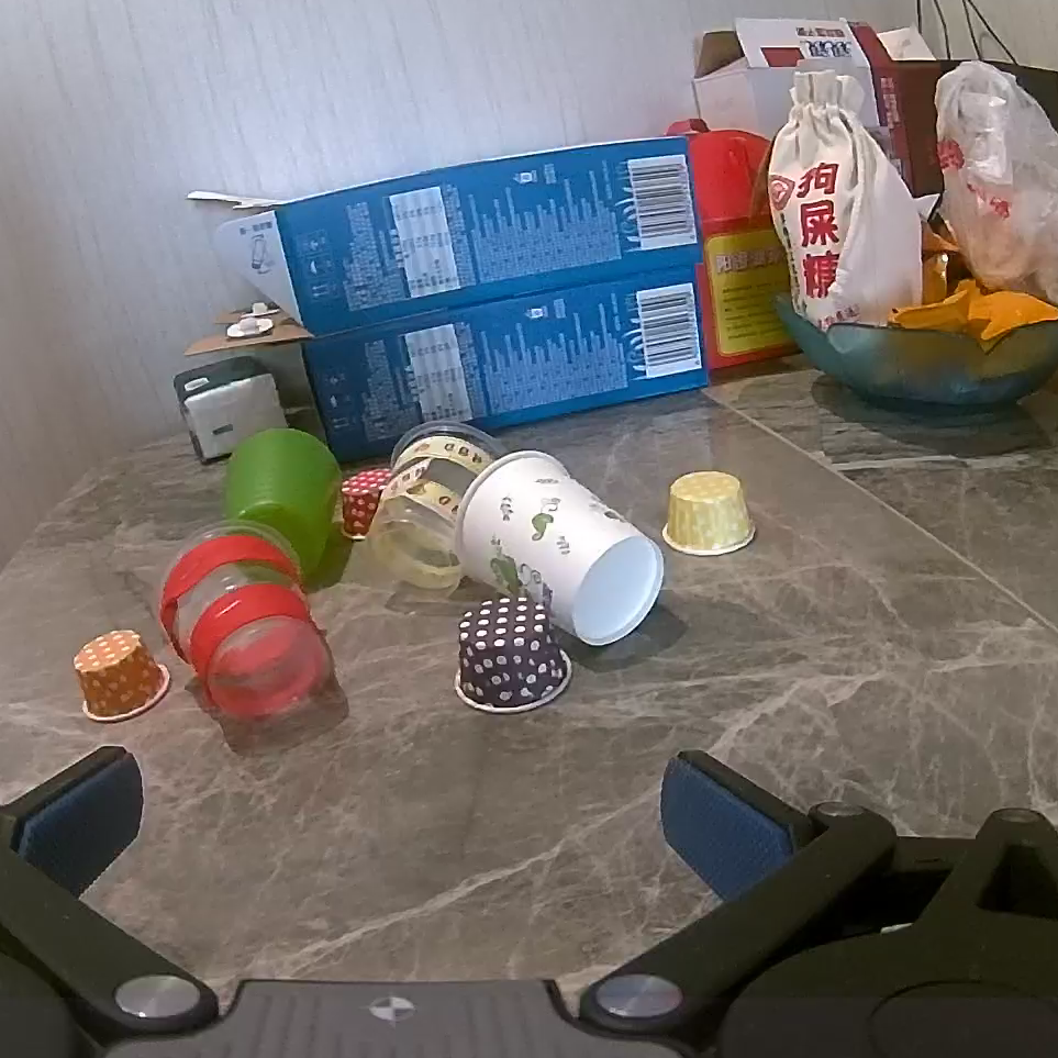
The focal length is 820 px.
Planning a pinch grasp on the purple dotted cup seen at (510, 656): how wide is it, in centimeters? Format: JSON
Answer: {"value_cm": 4.3}
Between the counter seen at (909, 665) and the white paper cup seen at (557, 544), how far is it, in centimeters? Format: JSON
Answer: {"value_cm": 15.7}
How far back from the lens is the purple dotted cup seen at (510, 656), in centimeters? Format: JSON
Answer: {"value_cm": 32.2}
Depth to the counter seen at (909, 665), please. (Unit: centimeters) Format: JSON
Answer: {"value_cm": 28.4}
